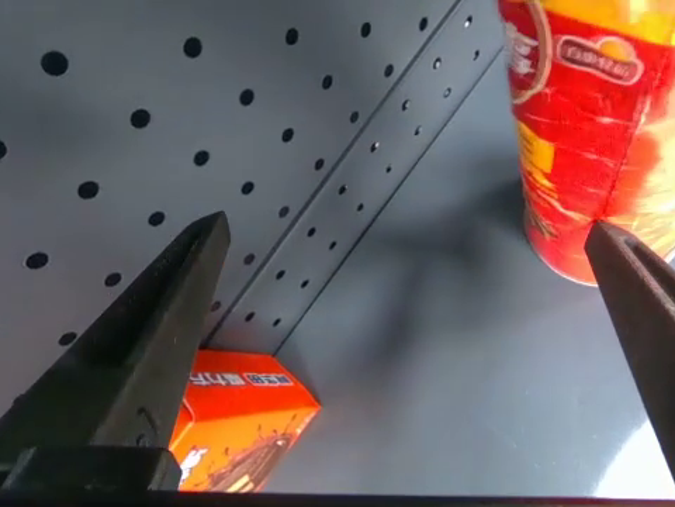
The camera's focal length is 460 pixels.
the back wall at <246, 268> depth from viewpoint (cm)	20
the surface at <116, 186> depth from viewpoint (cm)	14
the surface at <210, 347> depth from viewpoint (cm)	21
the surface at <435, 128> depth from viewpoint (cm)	24
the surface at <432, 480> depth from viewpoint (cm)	20
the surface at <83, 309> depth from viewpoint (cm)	16
